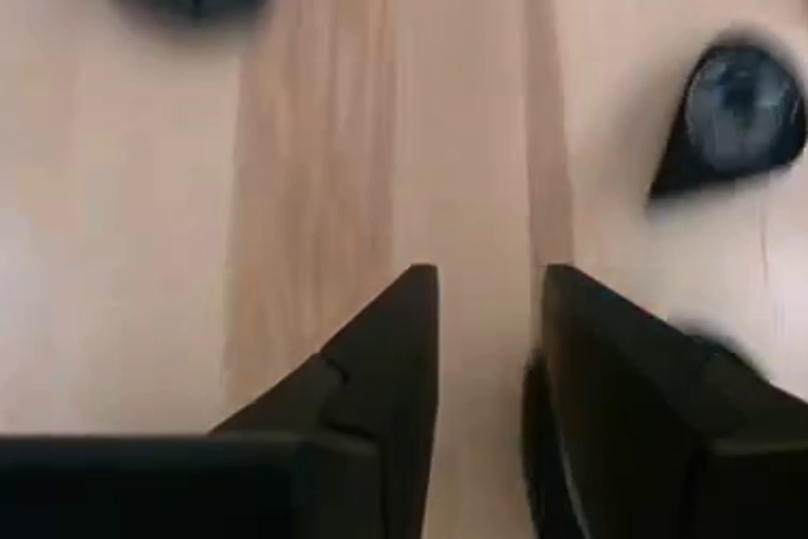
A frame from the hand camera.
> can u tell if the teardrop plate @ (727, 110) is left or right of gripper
right
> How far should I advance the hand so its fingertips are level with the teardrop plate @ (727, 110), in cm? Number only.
13.1
